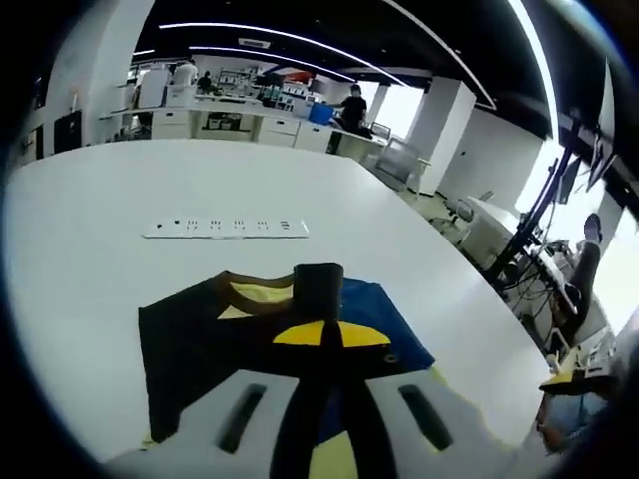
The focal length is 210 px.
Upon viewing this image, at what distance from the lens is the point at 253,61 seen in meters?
4.527

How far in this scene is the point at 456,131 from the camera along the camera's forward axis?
11.522 feet

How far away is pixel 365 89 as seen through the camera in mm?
5716

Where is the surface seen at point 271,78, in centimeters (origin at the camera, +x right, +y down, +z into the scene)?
(-155.1, -417.0, 432.7)

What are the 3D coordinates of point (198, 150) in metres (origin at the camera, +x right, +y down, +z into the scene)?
(-0.438, -0.283, 0.565)

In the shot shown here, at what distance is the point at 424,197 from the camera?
4.107 meters

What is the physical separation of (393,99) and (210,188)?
6.236 m

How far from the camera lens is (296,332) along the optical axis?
0.316 ft

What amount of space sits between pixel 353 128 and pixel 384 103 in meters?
3.947

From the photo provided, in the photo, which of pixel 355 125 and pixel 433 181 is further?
pixel 433 181

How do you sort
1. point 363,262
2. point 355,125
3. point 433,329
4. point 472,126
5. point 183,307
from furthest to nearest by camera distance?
point 472,126, point 355,125, point 363,262, point 433,329, point 183,307

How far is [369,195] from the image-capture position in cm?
65.8

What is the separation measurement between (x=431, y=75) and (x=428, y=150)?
2.072 meters

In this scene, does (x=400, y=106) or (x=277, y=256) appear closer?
(x=277, y=256)

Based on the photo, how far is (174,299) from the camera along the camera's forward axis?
0.187 metres

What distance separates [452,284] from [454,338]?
0.503 feet

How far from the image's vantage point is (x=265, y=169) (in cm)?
57.3

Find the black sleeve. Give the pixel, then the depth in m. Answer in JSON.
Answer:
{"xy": [191, 338], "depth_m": 0.162}
